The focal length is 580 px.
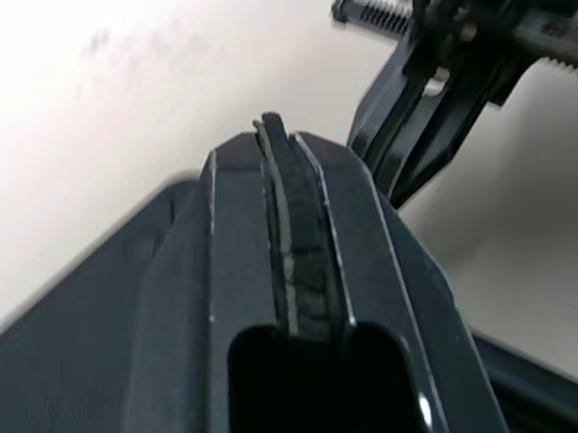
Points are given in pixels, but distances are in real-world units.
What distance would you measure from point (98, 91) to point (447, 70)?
27.4 centimetres

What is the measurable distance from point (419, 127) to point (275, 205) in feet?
0.418

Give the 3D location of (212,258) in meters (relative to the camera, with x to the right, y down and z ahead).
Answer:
(-0.008, 0.004, 0.063)

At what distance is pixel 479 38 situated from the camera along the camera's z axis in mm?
179

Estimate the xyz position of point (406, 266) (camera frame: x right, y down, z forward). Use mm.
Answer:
(13, 5, 65)

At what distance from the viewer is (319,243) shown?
65 millimetres

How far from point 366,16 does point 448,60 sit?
1.52 inches

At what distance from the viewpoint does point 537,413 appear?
145mm

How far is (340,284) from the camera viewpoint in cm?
6.2

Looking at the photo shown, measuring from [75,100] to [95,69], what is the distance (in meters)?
0.040

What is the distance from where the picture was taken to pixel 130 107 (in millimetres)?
373

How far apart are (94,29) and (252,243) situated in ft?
1.507

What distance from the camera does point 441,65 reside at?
0.193 metres

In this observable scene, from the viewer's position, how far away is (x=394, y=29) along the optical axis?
0.680ft

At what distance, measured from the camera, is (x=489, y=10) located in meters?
0.165

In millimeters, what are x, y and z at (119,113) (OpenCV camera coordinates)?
(-111, -68, 368)

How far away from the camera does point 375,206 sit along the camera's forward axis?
7.1 cm
